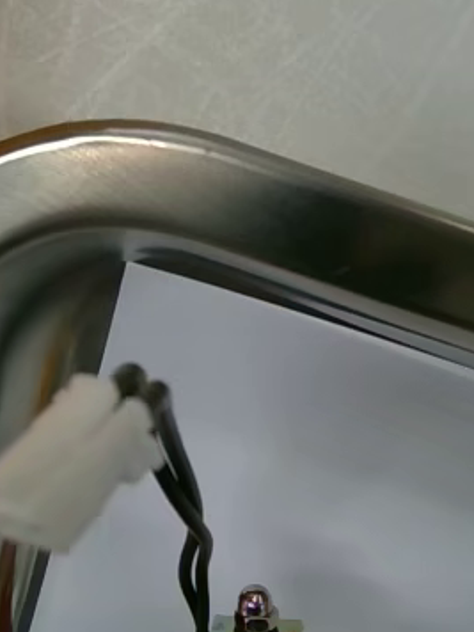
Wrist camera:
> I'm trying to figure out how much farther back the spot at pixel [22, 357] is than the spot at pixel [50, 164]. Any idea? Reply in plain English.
Roughly 0.022 m farther from the camera.
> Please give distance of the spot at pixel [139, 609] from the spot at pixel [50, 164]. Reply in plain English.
It's about 0.085 m.
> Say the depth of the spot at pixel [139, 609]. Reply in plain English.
Its depth is about 0.127 m.
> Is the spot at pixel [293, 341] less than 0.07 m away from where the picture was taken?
no
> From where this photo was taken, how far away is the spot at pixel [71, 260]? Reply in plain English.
It's 0.097 m away.
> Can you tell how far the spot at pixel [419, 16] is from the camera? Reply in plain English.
I'd say 0.105 m.
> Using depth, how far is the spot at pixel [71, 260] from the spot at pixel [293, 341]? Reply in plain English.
Around 0.038 m, point to point.
